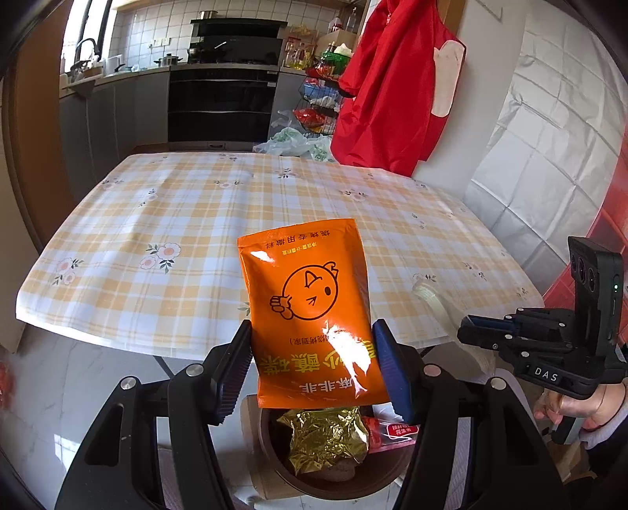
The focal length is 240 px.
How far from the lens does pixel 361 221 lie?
48.7cm

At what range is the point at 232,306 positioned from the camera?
0.927 feet

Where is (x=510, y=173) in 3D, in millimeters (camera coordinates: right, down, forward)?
(772, -341, 660)

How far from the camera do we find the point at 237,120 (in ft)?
5.513

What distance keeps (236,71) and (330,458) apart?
2.151 meters

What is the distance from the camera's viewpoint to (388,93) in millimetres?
551

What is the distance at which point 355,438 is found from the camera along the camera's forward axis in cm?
29.8

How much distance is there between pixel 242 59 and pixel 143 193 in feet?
6.618

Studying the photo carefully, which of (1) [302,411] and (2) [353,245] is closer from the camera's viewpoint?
(2) [353,245]

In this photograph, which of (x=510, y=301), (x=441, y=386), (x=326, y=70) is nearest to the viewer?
(x=441, y=386)

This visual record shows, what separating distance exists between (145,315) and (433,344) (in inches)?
15.41

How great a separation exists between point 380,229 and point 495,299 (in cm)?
30.6

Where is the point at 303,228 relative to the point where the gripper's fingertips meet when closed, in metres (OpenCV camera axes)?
(-0.005, -0.054, 0.018)

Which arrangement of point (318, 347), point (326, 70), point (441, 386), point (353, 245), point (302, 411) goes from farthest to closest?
1. point (326, 70)
2. point (302, 411)
3. point (353, 245)
4. point (318, 347)
5. point (441, 386)

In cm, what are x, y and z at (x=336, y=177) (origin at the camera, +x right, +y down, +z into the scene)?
(6.6, -22.7, 62.9)

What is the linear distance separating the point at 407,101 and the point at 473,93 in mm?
300

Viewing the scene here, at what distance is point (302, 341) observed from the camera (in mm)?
110

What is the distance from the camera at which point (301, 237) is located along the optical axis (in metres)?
0.144

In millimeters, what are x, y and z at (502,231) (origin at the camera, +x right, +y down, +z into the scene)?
(779, -121, 761)

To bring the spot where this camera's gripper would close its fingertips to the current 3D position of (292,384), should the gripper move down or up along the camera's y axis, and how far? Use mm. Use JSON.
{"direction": "down", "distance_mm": 25}

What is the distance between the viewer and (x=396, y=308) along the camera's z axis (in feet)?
1.112

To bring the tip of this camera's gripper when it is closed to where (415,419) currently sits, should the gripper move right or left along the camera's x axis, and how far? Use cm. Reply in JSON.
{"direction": "right", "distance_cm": 3.4}

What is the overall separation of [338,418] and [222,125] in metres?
2.087

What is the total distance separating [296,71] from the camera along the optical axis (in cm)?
144.6

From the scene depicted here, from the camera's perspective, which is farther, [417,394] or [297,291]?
[297,291]

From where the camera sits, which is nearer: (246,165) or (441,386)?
(441,386)

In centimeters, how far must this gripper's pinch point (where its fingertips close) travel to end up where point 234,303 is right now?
18.4
